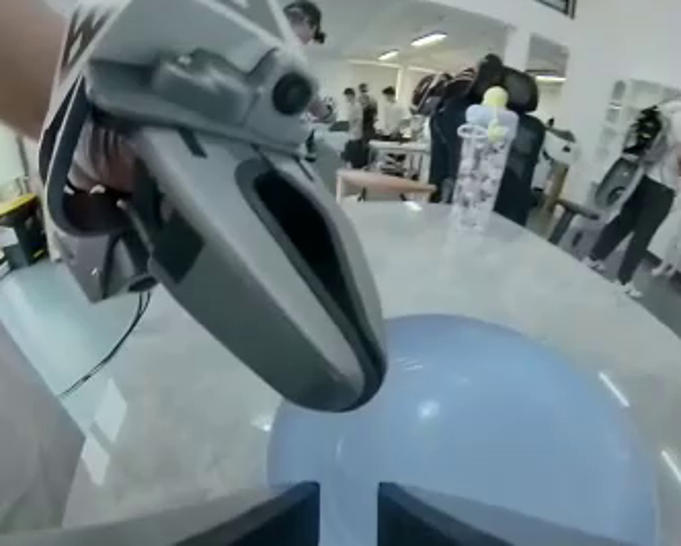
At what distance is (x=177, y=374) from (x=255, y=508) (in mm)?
208

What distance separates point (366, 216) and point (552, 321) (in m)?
0.366

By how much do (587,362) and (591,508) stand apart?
0.558ft

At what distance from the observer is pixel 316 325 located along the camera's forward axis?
0.332ft

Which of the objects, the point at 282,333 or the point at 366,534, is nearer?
the point at 282,333

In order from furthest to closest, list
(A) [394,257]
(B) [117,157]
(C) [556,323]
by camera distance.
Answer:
(A) [394,257] > (C) [556,323] > (B) [117,157]

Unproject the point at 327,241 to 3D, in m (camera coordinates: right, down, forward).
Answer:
(-0.006, -0.014, 0.134)

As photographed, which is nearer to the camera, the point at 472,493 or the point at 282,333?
the point at 282,333

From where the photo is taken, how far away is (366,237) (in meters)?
0.490

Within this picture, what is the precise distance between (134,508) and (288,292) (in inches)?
6.76

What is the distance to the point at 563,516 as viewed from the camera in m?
0.123

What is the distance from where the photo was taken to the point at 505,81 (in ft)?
3.783

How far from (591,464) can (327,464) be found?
0.181 meters

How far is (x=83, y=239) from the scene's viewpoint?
0.416 ft

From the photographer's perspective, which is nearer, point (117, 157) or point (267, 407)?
point (117, 157)

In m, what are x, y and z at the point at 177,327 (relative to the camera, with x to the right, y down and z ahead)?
(-0.161, 0.049, 0.284)

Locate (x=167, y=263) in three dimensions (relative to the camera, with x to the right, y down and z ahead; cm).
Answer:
(-6.1, -0.5, 10.3)

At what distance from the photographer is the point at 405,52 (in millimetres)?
4402

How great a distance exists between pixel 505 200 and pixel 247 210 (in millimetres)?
1476

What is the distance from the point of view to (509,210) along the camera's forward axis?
1.340m

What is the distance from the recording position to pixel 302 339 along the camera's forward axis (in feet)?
0.317

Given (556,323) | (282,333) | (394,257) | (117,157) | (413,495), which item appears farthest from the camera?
(394,257)

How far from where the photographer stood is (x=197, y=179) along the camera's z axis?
10.4 centimetres
